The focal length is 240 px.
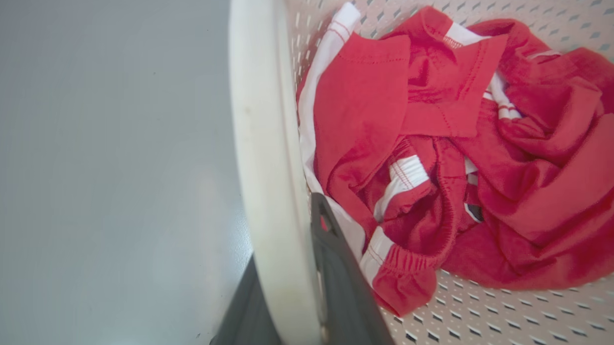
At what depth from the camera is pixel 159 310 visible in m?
0.199

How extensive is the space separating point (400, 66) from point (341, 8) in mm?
54

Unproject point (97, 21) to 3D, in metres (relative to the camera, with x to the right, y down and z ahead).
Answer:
(-0.178, -0.129, 0.200)

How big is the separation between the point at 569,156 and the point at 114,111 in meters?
0.353

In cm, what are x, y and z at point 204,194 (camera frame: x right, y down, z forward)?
(-8.8, 1.8, 20.7)

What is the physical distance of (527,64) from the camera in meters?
0.187

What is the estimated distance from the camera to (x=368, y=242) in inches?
7.08

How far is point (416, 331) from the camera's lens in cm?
14.8

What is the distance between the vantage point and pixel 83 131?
0.648 ft

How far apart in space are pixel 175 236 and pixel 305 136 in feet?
0.465

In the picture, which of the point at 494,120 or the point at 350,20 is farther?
the point at 494,120

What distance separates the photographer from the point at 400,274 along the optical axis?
0.505 feet

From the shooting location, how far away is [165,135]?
0.205 metres

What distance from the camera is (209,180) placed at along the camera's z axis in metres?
0.208

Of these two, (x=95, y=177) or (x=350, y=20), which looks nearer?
(x=350, y=20)

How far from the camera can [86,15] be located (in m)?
0.199

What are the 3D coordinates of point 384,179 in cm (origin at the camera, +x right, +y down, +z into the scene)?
(5.8, 0.5, 18.2)

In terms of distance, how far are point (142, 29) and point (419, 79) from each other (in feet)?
0.757

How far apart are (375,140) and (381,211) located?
54 mm

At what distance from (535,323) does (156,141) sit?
310 mm

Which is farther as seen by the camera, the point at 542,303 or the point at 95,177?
the point at 95,177
